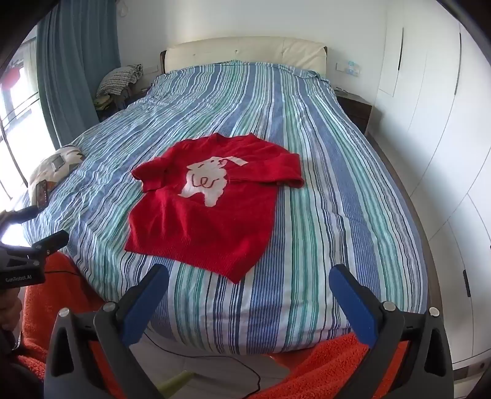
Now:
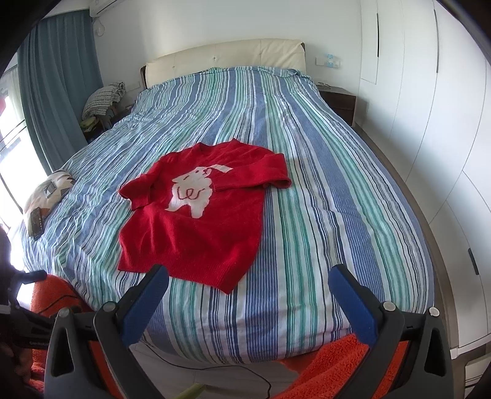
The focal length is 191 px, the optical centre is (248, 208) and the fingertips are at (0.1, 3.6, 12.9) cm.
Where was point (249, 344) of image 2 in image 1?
[249, 335]
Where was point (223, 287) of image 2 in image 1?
[231, 277]
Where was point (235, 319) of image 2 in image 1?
[240, 309]
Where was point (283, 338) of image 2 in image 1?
[282, 332]
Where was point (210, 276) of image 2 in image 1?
[219, 265]
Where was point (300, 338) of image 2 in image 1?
[299, 333]
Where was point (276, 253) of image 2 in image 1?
[284, 249]
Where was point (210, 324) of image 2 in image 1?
[214, 312]
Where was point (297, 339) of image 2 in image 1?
[296, 334]
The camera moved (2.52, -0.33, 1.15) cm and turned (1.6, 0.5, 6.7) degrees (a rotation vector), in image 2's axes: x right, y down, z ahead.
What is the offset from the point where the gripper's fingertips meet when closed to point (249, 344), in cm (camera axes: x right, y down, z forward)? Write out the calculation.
Match in image 1: (249, 335)
Lens distortion: too large to triangulate
Estimated depth ≈ 27.3 cm
Right of the camera ≈ 0.2 cm
Down from the camera ≈ 23.9 cm
Offset = (right, down, depth) − fingertips = (0.2, 23.9, 27.3) − (0.1, 3.6, 12.9) = (0.1, 20.3, 14.4) cm
Between the fingers? no
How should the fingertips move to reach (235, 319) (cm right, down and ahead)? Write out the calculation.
Match in image 1: (240, 309)
Lens distortion: too large to triangulate
Estimated depth ≈ 28.4 cm
Right of the camera ≈ -2.2 cm
Down from the camera ≈ 18.8 cm
Offset = (right, down, depth) − fingertips = (-2.2, 18.8, 28.4) − (0.1, 3.6, 12.9) = (-2.3, 15.2, 15.5) cm
Between the fingers? no
